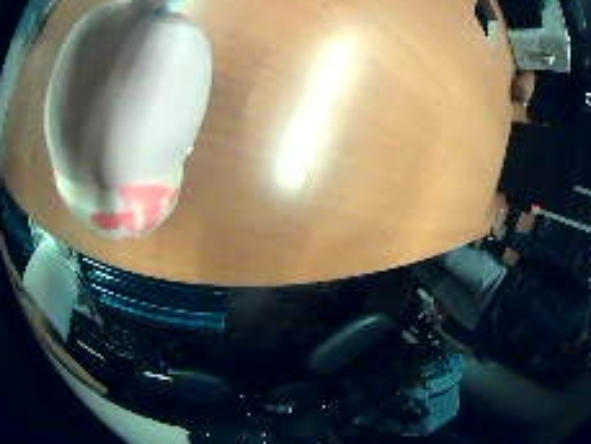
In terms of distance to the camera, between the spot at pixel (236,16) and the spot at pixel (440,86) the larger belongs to the spot at pixel (440,86).
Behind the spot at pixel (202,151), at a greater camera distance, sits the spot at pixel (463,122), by 0.085 m.
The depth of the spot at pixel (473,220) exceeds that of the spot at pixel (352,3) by 0.326 m.
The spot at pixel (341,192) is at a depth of 0.218 m.
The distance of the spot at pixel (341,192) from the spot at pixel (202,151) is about 0.151 m.
